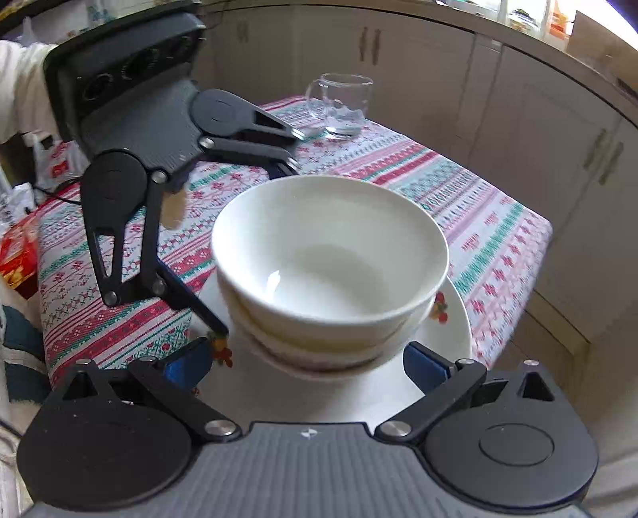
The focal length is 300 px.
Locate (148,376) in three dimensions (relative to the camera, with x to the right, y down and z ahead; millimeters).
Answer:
(-47, 29, 73)

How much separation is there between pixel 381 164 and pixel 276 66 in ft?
3.797

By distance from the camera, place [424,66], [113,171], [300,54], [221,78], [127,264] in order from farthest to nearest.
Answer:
[221,78], [300,54], [424,66], [127,264], [113,171]

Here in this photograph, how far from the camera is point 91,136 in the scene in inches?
4.01

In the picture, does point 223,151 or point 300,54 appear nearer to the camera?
point 223,151

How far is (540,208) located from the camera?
70.5cm

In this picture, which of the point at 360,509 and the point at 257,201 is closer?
the point at 360,509

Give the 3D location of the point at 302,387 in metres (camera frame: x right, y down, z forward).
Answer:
(-0.005, 0.071, 0.178)

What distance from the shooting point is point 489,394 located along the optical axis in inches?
2.94

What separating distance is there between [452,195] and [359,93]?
201mm

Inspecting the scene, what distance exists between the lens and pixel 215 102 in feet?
0.461

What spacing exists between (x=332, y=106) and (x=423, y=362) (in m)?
0.418

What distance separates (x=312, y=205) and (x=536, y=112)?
85.4 cm

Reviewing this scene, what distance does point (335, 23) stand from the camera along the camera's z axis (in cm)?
81.5

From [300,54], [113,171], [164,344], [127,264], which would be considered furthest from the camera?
[300,54]

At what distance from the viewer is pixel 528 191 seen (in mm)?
710

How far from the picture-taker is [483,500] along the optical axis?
0.033 meters

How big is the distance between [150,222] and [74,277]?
0.776ft

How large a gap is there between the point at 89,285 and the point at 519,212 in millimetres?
575

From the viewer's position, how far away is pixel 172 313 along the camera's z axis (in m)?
0.243

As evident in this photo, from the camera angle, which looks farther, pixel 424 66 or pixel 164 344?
pixel 424 66

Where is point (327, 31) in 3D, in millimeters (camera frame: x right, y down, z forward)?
(62, -947, 864)

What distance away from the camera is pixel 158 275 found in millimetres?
140
